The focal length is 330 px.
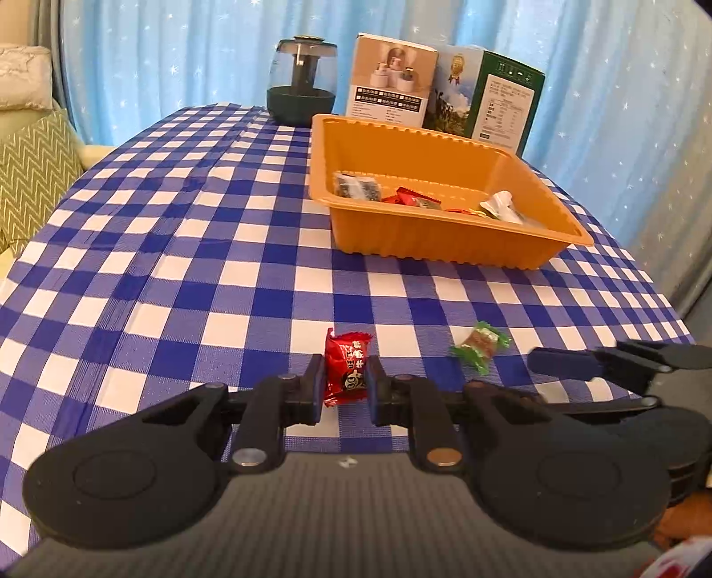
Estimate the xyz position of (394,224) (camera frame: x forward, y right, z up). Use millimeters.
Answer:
(250, 35, 44)

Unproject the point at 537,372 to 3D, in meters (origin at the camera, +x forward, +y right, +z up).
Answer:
(0.190, 0.126, -0.060)

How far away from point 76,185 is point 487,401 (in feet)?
1.532

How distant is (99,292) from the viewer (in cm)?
20.1

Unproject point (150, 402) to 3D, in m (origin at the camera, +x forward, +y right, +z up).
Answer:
(0.154, -0.110, -0.067)

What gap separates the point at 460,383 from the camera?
0.653ft

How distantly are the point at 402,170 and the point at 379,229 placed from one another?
0.184m

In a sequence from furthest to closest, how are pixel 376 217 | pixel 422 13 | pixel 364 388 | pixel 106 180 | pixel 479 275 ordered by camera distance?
pixel 422 13 → pixel 106 180 → pixel 479 275 → pixel 376 217 → pixel 364 388

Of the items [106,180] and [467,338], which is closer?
[467,338]

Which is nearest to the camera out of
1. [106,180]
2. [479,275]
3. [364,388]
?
[364,388]

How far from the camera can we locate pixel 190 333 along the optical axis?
0.640 feet

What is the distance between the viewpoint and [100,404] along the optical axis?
143 mm

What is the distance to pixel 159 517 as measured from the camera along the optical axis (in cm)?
3.8

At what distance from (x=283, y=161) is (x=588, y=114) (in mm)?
824

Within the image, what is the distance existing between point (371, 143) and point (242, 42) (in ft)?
2.133

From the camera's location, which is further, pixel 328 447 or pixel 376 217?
pixel 376 217

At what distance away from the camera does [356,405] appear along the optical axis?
0.180 meters

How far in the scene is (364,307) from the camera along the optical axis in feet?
0.785

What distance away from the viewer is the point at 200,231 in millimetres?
275

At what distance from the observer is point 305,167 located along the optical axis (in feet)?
1.298

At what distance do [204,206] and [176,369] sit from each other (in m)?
0.186

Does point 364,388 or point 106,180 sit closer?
point 364,388

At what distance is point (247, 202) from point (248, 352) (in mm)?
182
